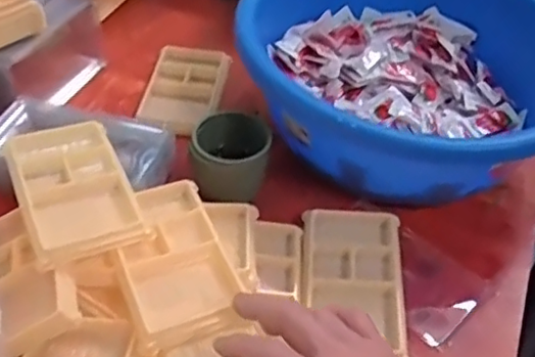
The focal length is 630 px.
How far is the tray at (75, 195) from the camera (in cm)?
48.0
